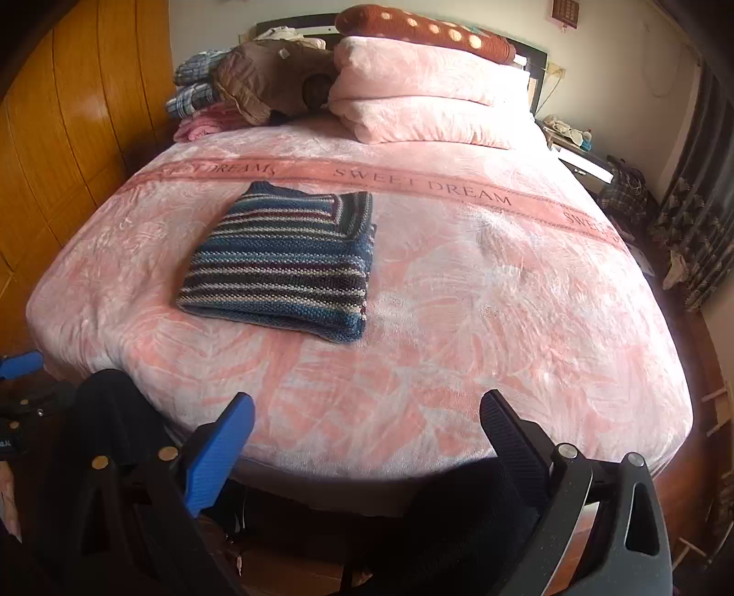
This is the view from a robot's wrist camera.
Q1. Who's farther from the camera here, the spot at pixel <370, 168> or the spot at pixel <160, 280>?
A1. spot at pixel <370, 168>

Q2. In this photo, does the spot at pixel <204, 219> lie less than 30cm from the point the shot was taken from? (Y/N)
A2. N

Q3. As seen in the photo, which lies farther from the camera: the spot at pixel <452, 189> or the spot at pixel <479, 112>?
A3. spot at pixel <479, 112>

Q4. How much farther into the scene does the spot at pixel <286, 266> lie than the spot at pixel <280, 457>? (in cm) Digits only.
A4. 7.5

Q5. how far away is the spot at pixel <452, 189> from the spot at pixel <204, 219>
(in cm) Digits only.
A5. 52.6

